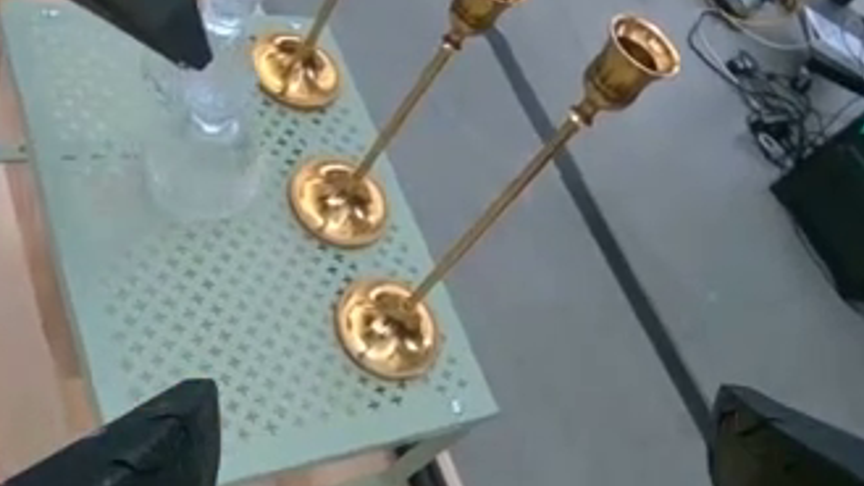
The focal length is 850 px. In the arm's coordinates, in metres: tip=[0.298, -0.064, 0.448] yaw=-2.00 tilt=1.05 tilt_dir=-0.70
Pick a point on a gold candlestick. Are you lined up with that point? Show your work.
Gold candlestick: pixel (382, 313)
Spot straight below the gripper: below the picture
Gap right in the picture ~ 0.128 m
Gap up in the picture ~ 0.229 m
Picture right, in the arm's axes = (cos(yaw), sin(yaw)) = (cos(-2.00), sin(-2.00)) = (-0.416, -0.909)
Picture up, in the arm's axes = (-sin(yaw), cos(yaw)) = (0.909, -0.416)
Move = gap right * picture right + gap up * picture up = 0.128 * (-0.416, -0.909) + 0.229 * (0.909, -0.416) = (0.155, -0.212) m
New position = tip + move = (0.298, -0.064) + (0.155, -0.212) = (0.453, -0.276) m
Distance to move = sqrt(0.155**2 + (-0.212)**2) = 0.263 m
Lined up (within 0.02 m)? 0.263 >= 0.02, so no
